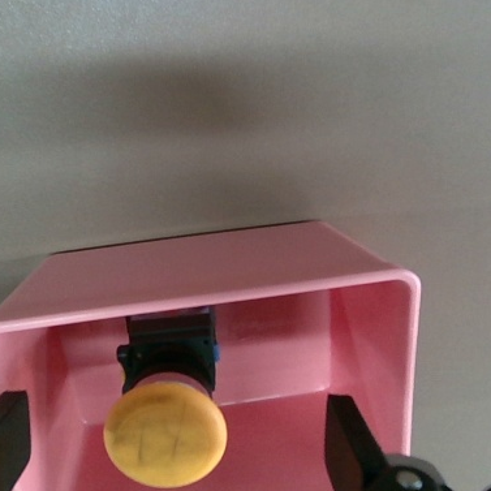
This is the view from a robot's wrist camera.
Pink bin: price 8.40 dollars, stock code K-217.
**Question:** Self-check: in my camera frame, up or down to aim at the pink bin at (367, 300)?
**Answer:** up

**Question:** How far off is the pink bin at (367, 300) from whoever took this picture, in cm?
**Answer:** 19.7 cm

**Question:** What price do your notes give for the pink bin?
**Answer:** 8.40 dollars

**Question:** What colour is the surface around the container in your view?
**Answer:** It is a plain grey.

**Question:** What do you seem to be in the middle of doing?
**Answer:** I seem to be reaching toward a round push button with my gripper open, perhaps to press it or pick it up.

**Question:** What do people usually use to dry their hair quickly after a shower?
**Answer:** A hair dryer

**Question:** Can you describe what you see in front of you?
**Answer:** A glossy pink bin sits against a plain grey surface, and a push button with a round yellow cap and a black body is in it. The dark fingers of my gripper show at the lower left and lower right edges.

